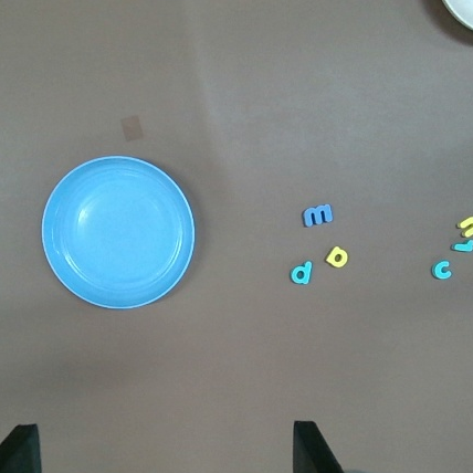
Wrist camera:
- Determine the lateral and vertical displacement of the end effector required to align it with the blue plate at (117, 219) in the gripper's frame.
1. right by 9.4 centimeters / down by 9.2 centimeters 2. left by 9.4 centimeters / down by 9.2 centimeters 3. left by 9.4 centimeters / up by 9.2 centimeters 4. right by 9.4 centimeters / up by 9.2 centimeters
- 3
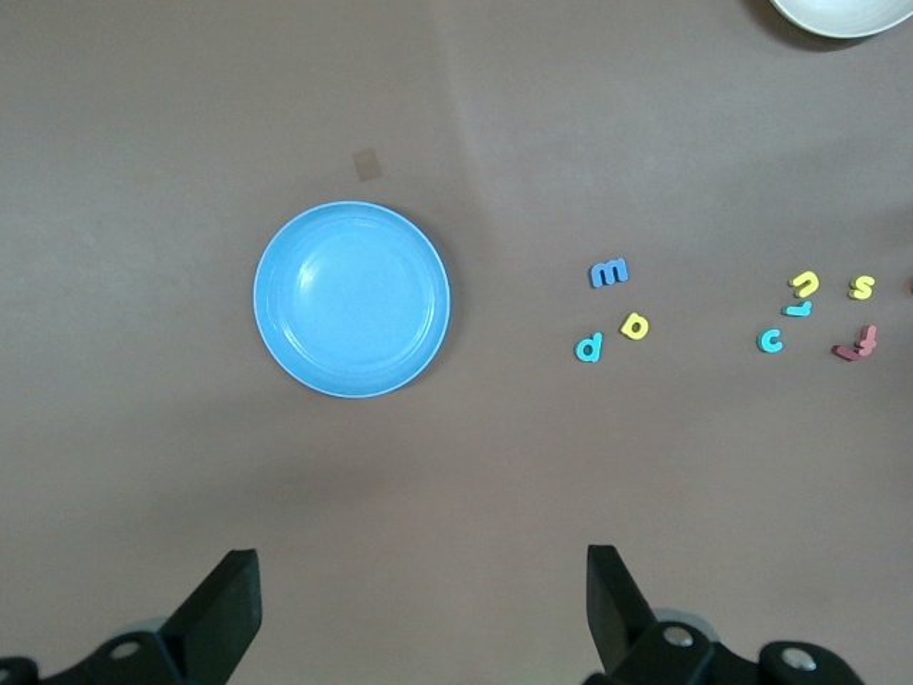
- Determine the lateral and vertical displacement of the end effector required to align it with the blue plate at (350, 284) in the gripper's frame.
1. right by 10.4 centimeters / up by 9.2 centimeters 2. left by 10.4 centimeters / down by 9.2 centimeters 3. left by 10.4 centimeters / up by 9.2 centimeters 4. right by 10.4 centimeters / down by 9.2 centimeters
- 3
